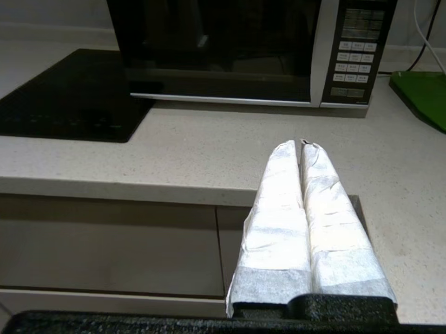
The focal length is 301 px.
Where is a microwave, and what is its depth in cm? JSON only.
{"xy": [249, 51], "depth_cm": 54.6}
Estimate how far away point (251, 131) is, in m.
0.58
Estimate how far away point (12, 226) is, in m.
0.57
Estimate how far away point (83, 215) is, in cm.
54.3
